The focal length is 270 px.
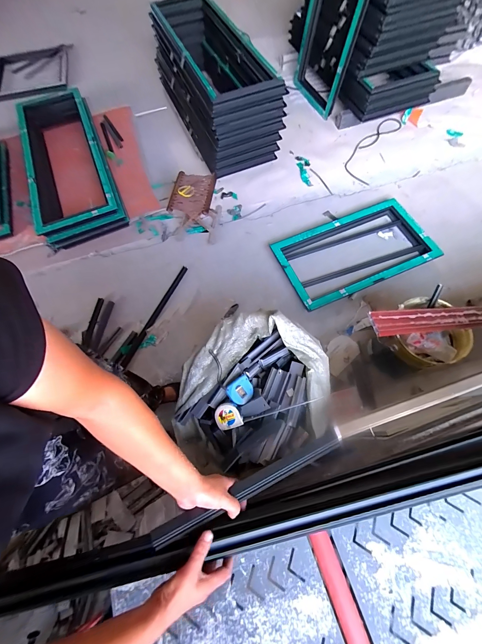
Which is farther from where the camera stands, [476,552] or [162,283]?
[162,283]

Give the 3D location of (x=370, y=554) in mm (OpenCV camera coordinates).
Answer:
(261, 468, 539)

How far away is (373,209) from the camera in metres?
1.677

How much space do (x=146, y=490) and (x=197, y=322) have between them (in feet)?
2.708

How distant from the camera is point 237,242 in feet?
5.669

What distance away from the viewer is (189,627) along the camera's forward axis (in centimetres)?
50.6

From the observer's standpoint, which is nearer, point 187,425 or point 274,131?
point 187,425

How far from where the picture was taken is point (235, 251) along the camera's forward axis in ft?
5.606

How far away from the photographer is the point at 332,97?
2004 millimetres

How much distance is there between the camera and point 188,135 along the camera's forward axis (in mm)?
2016

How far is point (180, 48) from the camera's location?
1.630m

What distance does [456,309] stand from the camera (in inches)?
43.11

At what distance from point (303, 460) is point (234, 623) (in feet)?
1.072

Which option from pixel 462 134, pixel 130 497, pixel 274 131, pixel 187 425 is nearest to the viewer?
pixel 187 425

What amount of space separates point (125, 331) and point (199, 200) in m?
0.844

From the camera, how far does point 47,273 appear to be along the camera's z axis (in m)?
1.698

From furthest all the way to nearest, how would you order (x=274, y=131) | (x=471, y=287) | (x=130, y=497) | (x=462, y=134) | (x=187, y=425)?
(x=462, y=134)
(x=274, y=131)
(x=471, y=287)
(x=130, y=497)
(x=187, y=425)

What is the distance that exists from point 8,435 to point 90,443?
43.7 centimetres

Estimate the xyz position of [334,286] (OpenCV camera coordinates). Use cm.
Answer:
(54.8, -20.5, 156.1)

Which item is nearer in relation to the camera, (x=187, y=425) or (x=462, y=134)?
(x=187, y=425)

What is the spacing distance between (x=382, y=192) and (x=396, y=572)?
2020 mm

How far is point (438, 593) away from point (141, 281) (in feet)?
5.863

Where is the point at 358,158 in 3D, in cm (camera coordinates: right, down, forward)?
(85.4, -119.0, 194.7)
